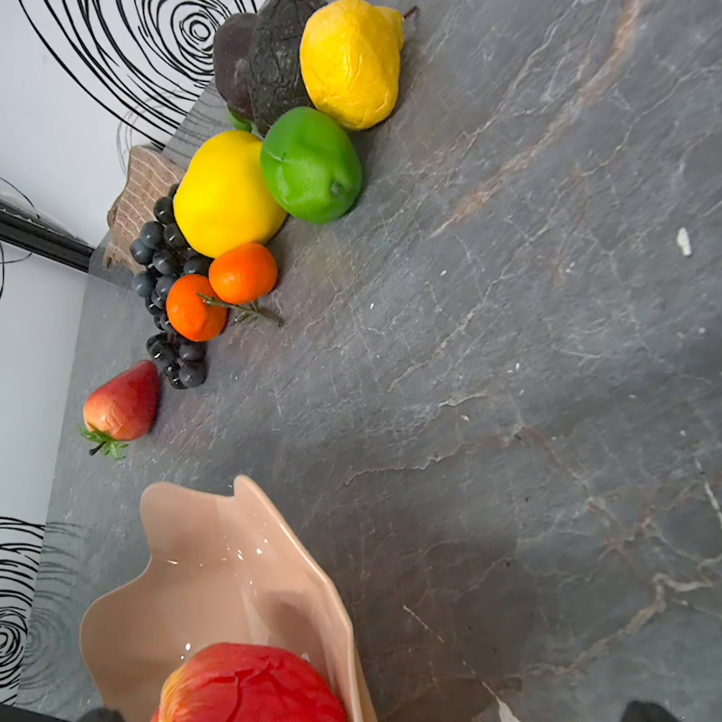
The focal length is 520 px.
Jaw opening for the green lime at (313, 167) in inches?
2.0 inches
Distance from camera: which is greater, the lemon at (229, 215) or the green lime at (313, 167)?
the lemon
